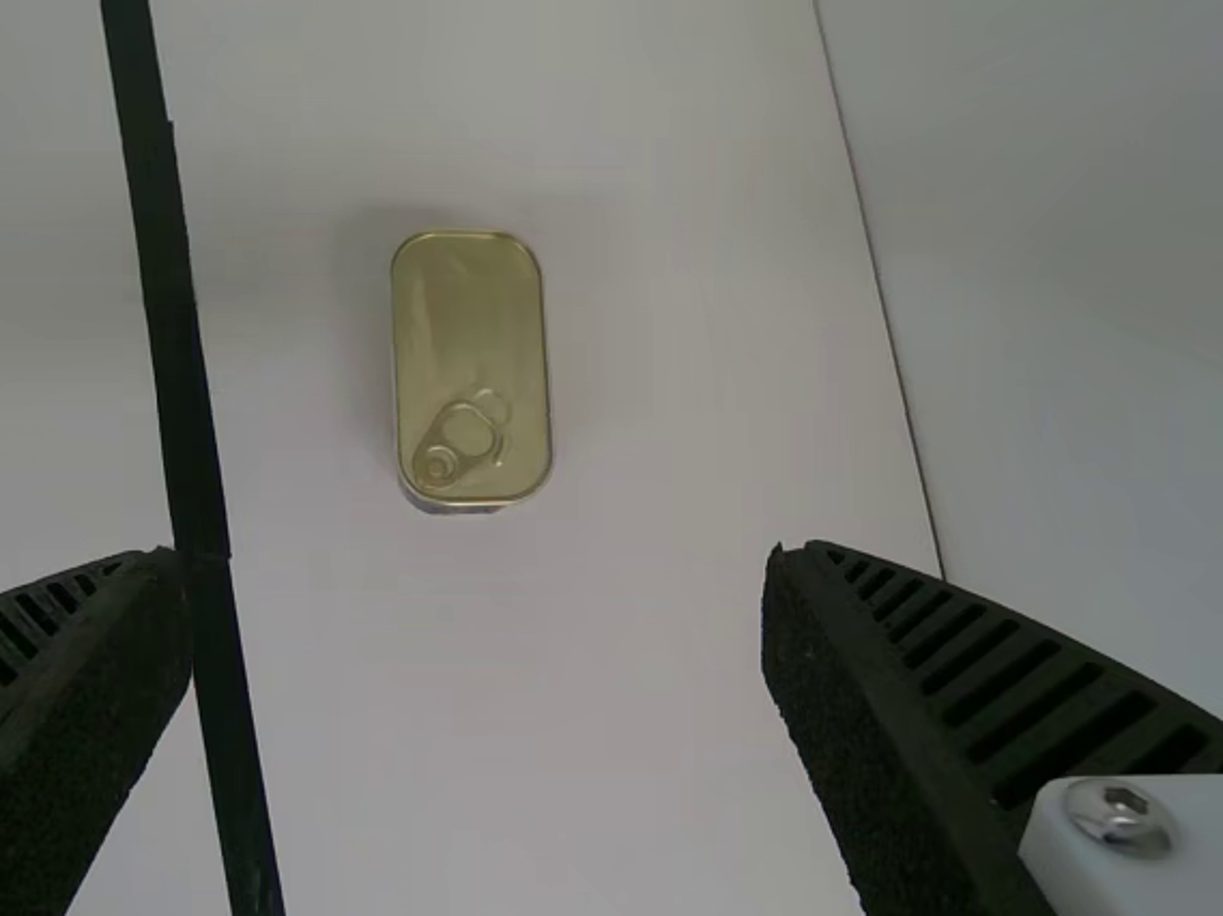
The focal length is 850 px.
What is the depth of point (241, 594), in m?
0.318
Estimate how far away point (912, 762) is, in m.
0.073
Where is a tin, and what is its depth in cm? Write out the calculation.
Position in the image: (473, 355)
Edges: (466, 232), (476, 513)
Span in pixels = √((476 - 466)² + (513 - 232)²) = 281 px
Physical span ≈ 10.2 cm
Depth = focal length × physical span / span in pixels = 850 × 10.2 / 281 = 30.9 cm
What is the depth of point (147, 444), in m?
0.319
